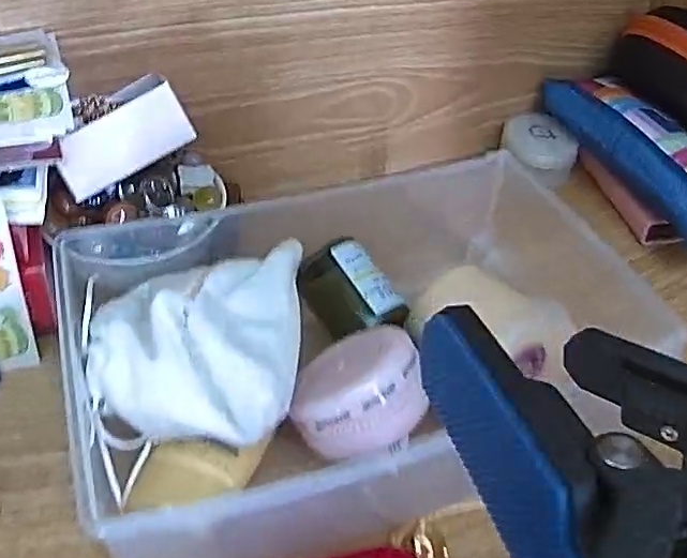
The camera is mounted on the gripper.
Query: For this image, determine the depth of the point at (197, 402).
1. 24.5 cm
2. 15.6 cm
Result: 1
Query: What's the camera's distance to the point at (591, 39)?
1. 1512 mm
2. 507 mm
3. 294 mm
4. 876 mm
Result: 2
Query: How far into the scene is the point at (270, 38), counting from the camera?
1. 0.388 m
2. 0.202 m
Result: 1
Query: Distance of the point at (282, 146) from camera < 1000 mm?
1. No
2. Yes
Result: 2
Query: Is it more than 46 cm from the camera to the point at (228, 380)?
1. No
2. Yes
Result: 1
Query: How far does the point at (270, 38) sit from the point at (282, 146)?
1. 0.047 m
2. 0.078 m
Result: 2
